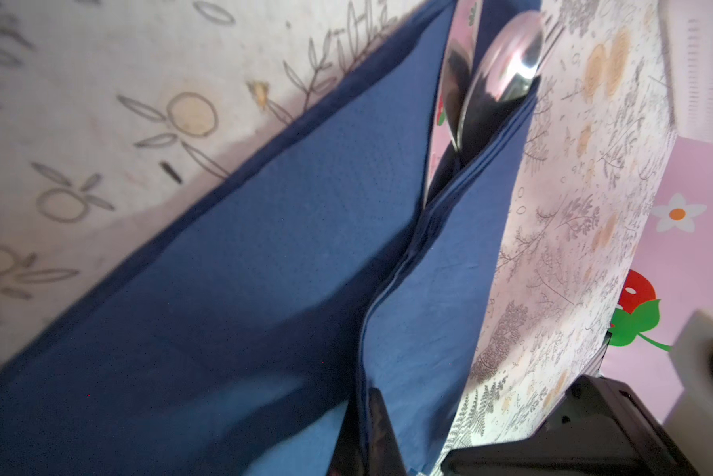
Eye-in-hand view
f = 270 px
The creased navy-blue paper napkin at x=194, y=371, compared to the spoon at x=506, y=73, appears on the left side in the image.
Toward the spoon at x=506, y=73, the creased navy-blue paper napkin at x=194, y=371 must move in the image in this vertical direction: up.
